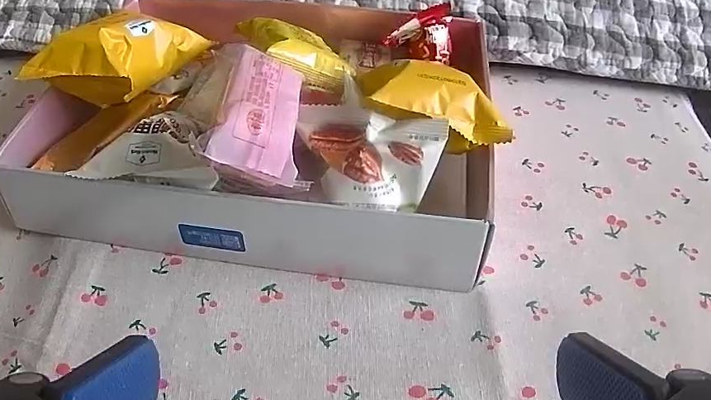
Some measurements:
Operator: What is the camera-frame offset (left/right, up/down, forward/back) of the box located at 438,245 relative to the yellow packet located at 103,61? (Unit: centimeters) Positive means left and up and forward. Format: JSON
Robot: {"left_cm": -17, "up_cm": -9, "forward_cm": -4}
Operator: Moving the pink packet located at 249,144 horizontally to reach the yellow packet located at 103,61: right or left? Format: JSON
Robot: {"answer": "left"}
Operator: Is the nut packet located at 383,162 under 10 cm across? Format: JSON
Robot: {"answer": true}
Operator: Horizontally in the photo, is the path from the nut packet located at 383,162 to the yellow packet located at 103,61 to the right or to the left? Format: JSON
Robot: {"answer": "left"}
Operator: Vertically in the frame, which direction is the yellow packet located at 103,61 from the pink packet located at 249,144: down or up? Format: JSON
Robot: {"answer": "up"}
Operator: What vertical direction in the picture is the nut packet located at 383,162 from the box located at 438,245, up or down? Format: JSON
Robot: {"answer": "up"}
